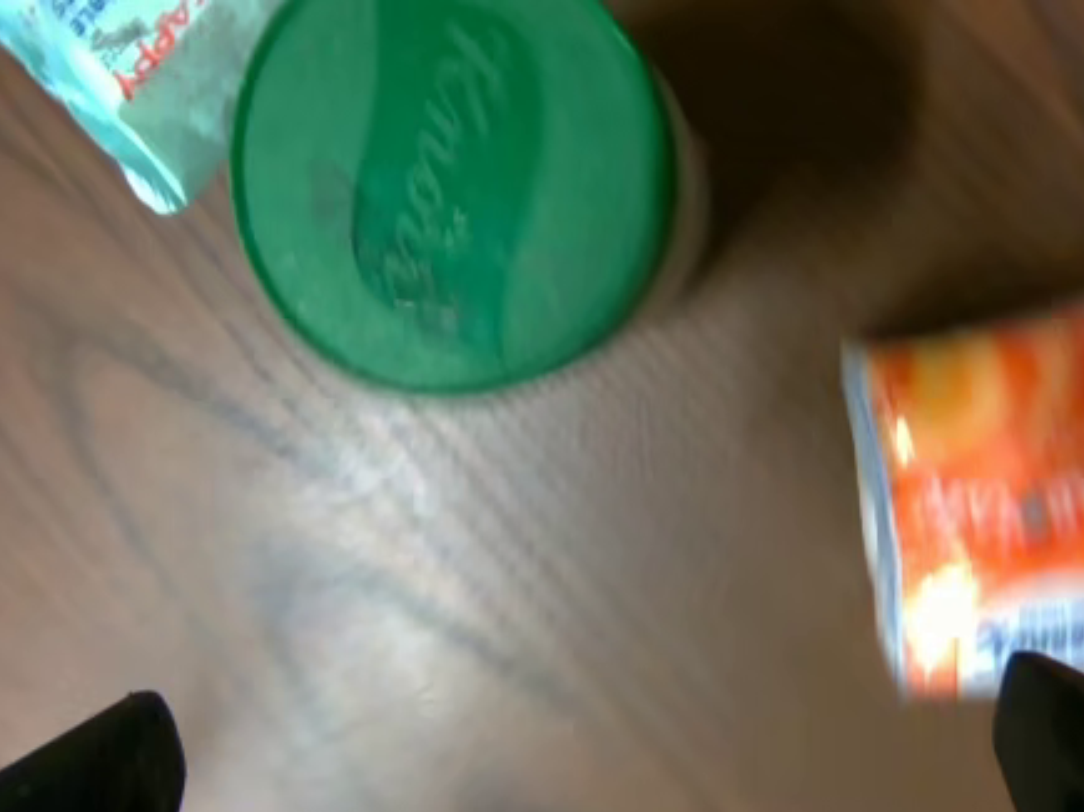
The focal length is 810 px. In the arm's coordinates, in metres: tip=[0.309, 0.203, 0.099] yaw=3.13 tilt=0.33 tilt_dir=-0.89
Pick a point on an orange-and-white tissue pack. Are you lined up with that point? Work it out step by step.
Orange-and-white tissue pack: at (1007, 409)
Spot straight below the gripper: (665, 510)
Offset right in the image ≈ 0.067 m
Offset up in the image ≈ 0.033 m
Image right, in the arm's axes = (cos(yaw), sin(yaw)) = (cos(3.13), sin(3.13)) = (-1.000, 0.012)
Image up, in the arm's axes = (-sin(yaw), cos(yaw)) = (-0.012, -1.000)
Move = offset right * image right + offset up * image up = 0.067 * (-1.000, 0.012) + 0.033 * (-0.012, -1.000) = (-0.067, -0.032) m
New position = tip + move = (0.309, 0.203) + (-0.067, -0.032) = (0.242, 0.171) m
Length of the move = sqrt((-0.067)^2 + (-0.032)^2) = 0.074 m
Lined up (within 0.02 m)? 0.074 >= 0.02, so no
